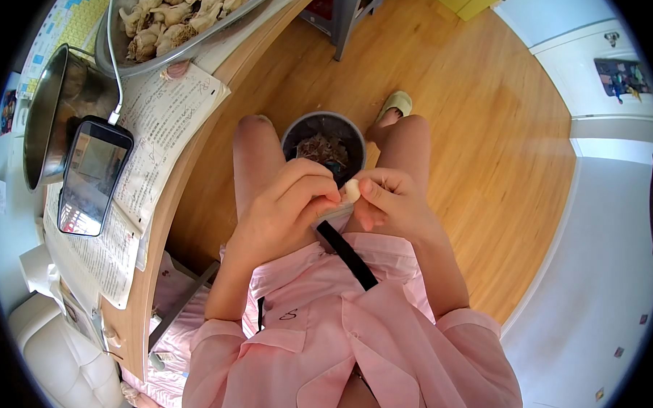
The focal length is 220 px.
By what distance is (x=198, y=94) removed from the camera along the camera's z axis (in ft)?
0.621

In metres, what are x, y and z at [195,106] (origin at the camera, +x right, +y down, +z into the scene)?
(-0.137, -0.102, 0.189)

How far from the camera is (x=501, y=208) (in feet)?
3.385

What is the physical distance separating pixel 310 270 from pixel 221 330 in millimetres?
213

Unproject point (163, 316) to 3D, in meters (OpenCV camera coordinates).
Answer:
(-0.511, 0.352, 0.491)

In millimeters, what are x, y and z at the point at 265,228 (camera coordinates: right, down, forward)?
(-51, 20, 183)

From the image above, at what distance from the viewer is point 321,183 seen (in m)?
0.187

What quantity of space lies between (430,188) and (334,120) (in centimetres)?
62.3

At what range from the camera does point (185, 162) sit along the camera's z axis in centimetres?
21.2

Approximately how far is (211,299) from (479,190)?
125.7 centimetres

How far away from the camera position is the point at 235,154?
0.440 metres

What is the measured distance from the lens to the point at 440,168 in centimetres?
99.6

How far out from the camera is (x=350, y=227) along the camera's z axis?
508 mm

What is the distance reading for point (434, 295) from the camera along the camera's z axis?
32.2 centimetres

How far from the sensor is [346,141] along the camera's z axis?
0.792 m
